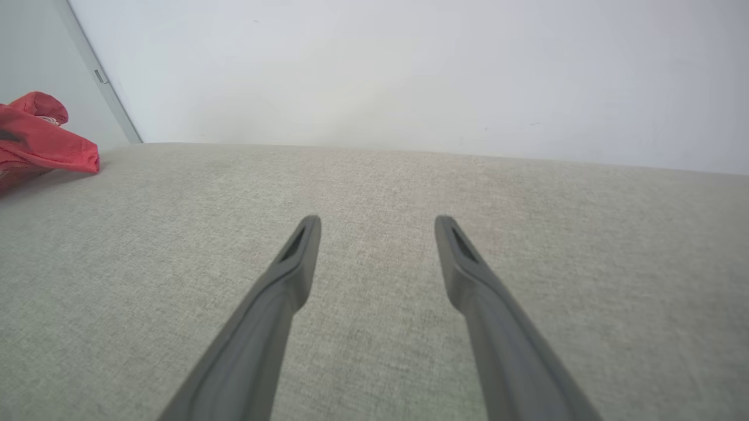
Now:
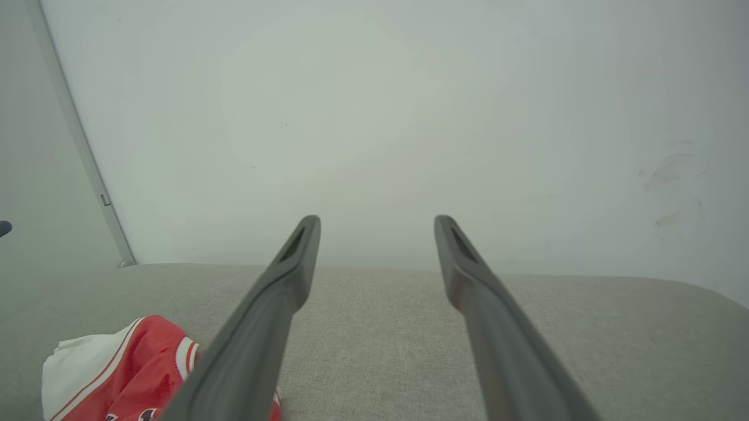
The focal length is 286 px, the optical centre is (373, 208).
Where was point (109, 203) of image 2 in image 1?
[106, 82]
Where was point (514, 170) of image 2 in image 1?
[637, 13]
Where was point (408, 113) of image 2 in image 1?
out of view
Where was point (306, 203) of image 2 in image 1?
[324, 70]
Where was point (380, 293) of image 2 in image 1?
[419, 173]
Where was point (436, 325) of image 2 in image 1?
[513, 216]
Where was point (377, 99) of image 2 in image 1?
out of view
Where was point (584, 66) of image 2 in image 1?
out of view
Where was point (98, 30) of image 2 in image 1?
out of view
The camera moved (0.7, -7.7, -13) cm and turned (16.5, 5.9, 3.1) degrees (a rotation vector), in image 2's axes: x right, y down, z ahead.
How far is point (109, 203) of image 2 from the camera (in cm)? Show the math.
Same point in image 1: (106, 82)
Lens distortion: too large to triangulate
Estimated depth ≈ 84.4 cm
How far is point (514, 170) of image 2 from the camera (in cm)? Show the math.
Same point in image 1: (637, 13)
Lens distortion: too large to triangulate
Estimated depth ≈ 55.6 cm
